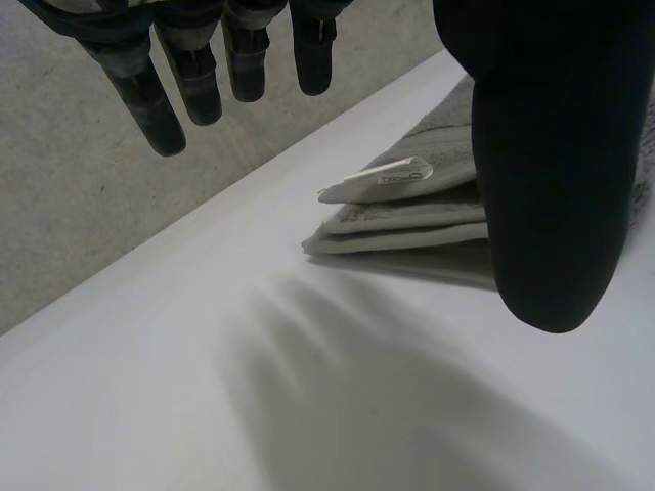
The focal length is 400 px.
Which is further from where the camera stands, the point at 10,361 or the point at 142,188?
the point at 142,188

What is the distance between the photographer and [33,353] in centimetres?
45.5

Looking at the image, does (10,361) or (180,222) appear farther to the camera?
(180,222)

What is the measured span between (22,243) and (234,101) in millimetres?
382

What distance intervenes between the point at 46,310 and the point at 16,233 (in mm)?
117

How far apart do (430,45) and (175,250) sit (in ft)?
2.155

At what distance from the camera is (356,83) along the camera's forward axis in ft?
2.505

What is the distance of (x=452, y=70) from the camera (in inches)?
27.86

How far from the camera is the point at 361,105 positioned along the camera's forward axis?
74.5 cm

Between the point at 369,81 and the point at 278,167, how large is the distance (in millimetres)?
283

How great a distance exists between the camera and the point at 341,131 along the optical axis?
2.181 feet

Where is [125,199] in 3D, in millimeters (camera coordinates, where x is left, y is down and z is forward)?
(316, -76, 622)

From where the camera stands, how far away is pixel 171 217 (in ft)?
2.158

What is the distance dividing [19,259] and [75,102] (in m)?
0.239

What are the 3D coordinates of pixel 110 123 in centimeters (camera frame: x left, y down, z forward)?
(32.3, -18.6, 58.9)

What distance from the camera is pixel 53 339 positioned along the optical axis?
0.463 m

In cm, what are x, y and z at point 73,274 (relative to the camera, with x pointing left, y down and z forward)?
(39.1, 4.0, 61.0)

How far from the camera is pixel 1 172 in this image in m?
0.543

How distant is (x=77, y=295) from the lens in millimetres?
566

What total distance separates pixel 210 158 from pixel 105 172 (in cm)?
15.8
